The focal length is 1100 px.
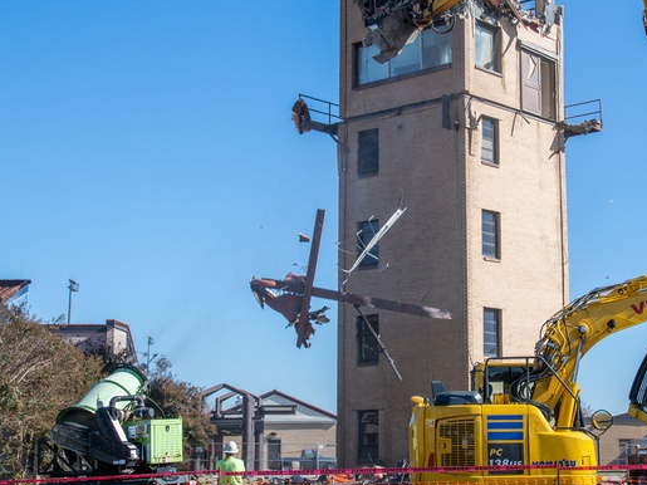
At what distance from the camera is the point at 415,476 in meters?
16.3

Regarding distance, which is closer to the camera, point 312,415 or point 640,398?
point 640,398

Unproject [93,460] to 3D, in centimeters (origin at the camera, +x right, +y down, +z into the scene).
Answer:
(-389, 371, 1915)

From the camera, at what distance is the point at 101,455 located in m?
18.8

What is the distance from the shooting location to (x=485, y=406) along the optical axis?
1617cm

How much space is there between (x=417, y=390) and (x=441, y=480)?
15.8 m

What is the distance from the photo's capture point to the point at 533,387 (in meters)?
17.6

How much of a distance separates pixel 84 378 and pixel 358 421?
9238 mm

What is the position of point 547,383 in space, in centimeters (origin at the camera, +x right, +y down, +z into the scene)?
(362, 229, 1754)

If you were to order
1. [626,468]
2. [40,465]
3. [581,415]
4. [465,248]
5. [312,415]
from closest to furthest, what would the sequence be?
[626,468]
[581,415]
[40,465]
[465,248]
[312,415]

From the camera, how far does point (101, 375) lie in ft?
100

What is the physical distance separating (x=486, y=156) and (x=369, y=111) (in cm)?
403

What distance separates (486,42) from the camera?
33474 millimetres

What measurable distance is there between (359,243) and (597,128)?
869cm

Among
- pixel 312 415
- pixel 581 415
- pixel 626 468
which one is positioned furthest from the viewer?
pixel 312 415

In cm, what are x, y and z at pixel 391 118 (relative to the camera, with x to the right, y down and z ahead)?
(211, -383, 3379)

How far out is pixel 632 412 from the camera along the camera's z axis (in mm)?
18520

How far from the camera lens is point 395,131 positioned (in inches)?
1328

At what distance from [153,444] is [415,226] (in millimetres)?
15411

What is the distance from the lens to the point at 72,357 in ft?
88.5

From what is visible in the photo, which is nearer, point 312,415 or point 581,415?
point 581,415

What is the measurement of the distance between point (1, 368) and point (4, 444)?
3.43 meters

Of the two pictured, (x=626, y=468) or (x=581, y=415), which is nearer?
(x=626, y=468)
